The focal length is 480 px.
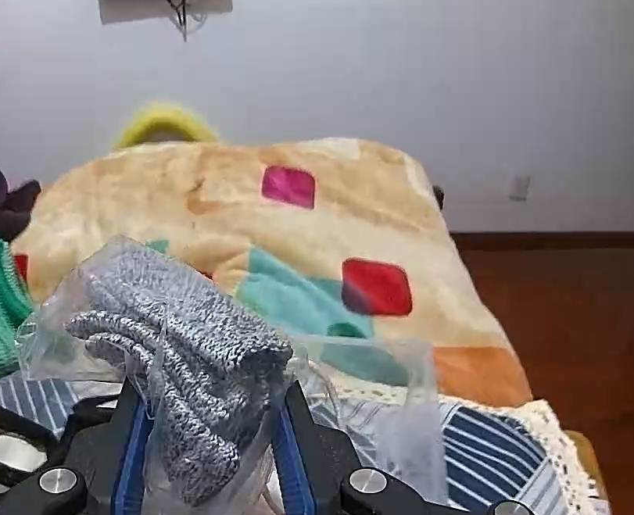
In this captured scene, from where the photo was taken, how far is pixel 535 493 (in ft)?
0.773

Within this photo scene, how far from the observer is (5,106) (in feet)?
4.413

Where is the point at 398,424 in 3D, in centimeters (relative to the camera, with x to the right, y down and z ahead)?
(5.5, 10.4, 29.2)

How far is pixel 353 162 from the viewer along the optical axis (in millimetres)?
821

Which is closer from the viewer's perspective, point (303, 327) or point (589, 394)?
point (303, 327)

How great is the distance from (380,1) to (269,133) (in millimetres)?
566

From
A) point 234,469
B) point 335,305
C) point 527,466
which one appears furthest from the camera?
point 335,305

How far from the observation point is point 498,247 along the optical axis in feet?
5.937

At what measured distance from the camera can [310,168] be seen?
0.797 metres

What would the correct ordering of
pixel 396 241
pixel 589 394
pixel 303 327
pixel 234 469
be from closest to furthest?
pixel 234 469 < pixel 303 327 < pixel 396 241 < pixel 589 394

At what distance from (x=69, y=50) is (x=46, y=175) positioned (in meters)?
0.462

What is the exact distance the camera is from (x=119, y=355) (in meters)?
0.106

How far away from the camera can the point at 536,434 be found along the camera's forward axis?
0.296 metres

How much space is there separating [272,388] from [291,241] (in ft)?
1.667

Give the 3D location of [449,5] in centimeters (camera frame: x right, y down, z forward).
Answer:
(46.8, -80.0, 137.6)

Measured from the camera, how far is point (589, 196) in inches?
69.52

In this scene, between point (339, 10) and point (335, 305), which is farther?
point (339, 10)

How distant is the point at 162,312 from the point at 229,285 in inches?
15.09

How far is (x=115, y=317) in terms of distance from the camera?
0.365ft

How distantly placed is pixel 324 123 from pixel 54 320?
1490mm

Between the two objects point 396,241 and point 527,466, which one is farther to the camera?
point 396,241

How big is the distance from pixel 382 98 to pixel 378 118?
0.070m

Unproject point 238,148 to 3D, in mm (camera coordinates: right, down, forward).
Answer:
(-133, -190, 822)
